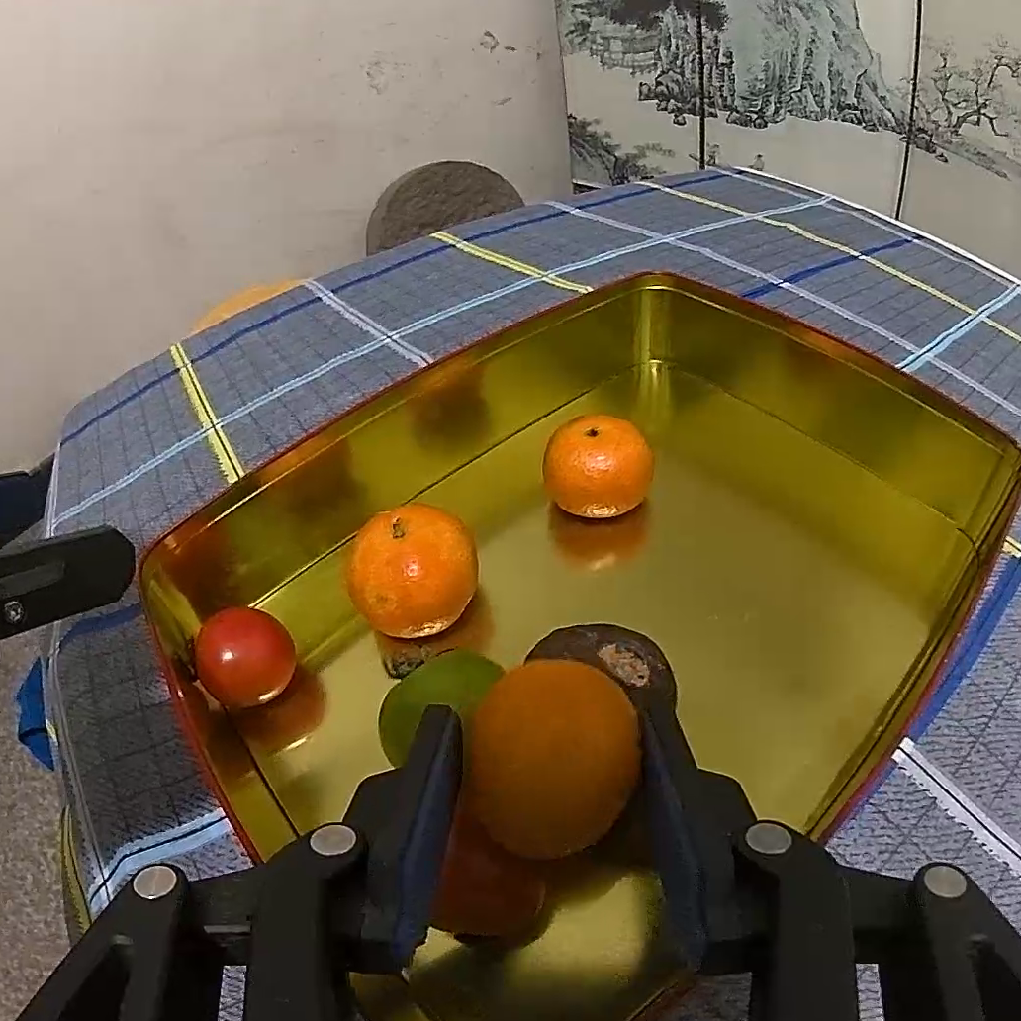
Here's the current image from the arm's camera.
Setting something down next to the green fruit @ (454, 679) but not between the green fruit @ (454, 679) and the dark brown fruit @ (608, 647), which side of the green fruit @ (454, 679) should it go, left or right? Left.
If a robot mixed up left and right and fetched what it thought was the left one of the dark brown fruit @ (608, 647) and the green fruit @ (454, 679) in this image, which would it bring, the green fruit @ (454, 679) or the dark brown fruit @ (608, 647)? The dark brown fruit.
